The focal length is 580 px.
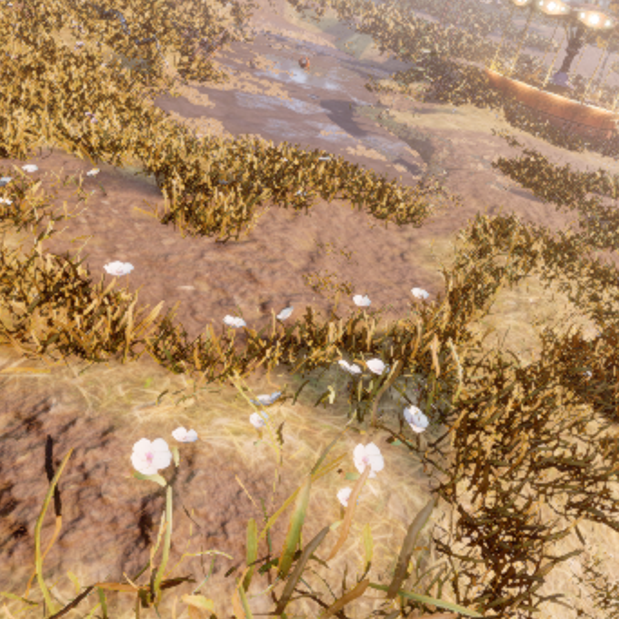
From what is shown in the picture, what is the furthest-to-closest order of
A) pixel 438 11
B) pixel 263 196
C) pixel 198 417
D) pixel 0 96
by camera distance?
pixel 438 11 > pixel 0 96 > pixel 263 196 > pixel 198 417

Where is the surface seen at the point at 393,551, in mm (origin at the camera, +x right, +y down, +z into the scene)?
(603, 1676, 4056)

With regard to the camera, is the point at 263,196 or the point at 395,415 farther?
the point at 263,196

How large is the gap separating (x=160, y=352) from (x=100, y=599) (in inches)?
92.2

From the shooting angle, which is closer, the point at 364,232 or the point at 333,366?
the point at 333,366

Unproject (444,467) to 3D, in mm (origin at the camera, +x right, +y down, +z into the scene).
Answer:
(1143, 1318, 4799)

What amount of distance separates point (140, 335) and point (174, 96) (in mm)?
11858

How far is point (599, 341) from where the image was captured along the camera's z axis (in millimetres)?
7444

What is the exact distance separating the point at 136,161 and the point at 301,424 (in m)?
6.31

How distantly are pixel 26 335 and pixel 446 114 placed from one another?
19.7 meters

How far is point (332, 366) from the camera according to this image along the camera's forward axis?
225 inches

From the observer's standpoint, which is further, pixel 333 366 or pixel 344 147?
pixel 344 147

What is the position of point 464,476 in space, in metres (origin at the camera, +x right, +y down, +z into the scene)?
(1.26, 1.34, 4.61)

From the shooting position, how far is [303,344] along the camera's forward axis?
5663 mm

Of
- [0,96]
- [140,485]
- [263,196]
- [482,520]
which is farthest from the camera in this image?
[0,96]

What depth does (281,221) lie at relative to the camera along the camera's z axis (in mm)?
9024

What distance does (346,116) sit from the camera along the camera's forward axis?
1903 centimetres

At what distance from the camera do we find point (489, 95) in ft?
80.0

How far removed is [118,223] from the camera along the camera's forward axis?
7.61m

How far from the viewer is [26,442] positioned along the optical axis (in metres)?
4.26

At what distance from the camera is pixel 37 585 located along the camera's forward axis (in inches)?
133

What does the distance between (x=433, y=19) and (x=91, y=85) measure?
46.7m

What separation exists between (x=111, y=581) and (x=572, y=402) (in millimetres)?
4499
